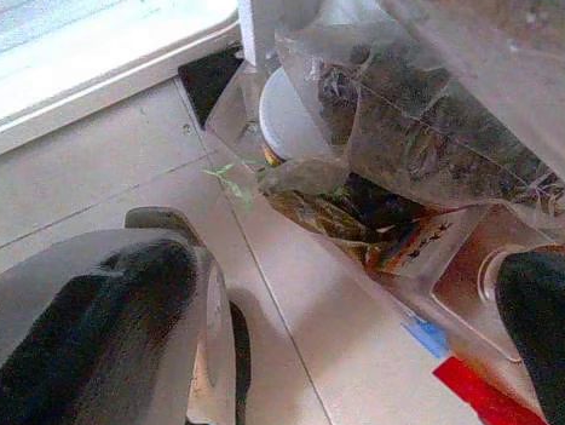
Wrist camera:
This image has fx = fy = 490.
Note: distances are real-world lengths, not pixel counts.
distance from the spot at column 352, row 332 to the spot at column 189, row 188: 10.3 inches
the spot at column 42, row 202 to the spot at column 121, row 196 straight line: 3.5 inches
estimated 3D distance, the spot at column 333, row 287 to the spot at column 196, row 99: 10.6 inches
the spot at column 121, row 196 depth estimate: 23.2 inches
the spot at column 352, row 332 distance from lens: 22.8 inches
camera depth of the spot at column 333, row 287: 23.1 inches
